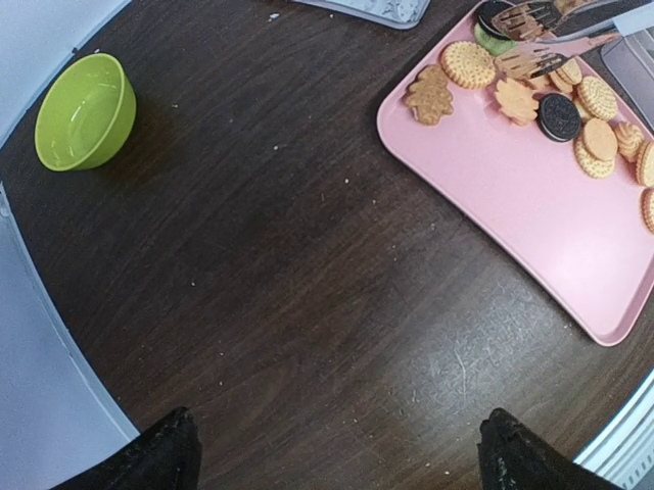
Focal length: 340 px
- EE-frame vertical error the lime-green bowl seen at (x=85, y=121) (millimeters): up 100
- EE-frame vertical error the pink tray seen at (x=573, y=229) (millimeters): up 4
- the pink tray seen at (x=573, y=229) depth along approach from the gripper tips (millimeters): 179
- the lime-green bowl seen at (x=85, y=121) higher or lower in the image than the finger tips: higher
